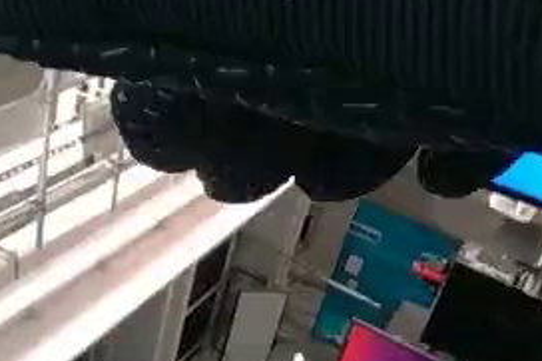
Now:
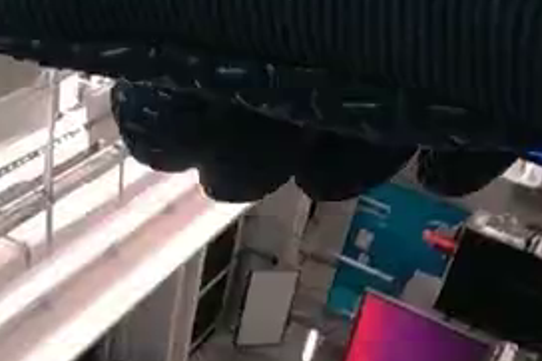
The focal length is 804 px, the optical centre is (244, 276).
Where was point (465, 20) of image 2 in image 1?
on the gripper
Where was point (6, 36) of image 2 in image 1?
on the gripper
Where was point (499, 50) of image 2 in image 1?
on the gripper
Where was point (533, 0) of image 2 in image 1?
on the gripper
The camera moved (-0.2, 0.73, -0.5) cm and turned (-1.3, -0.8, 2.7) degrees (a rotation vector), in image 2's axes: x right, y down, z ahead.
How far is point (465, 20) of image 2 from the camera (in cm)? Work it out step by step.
Match in image 1: it moves with the camera, so can't triangulate
Estimated depth ≈ 5.8 cm
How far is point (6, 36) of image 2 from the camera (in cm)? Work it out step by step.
Match in image 1: it moves with the camera, so can't triangulate
Estimated depth ≈ 7.7 cm
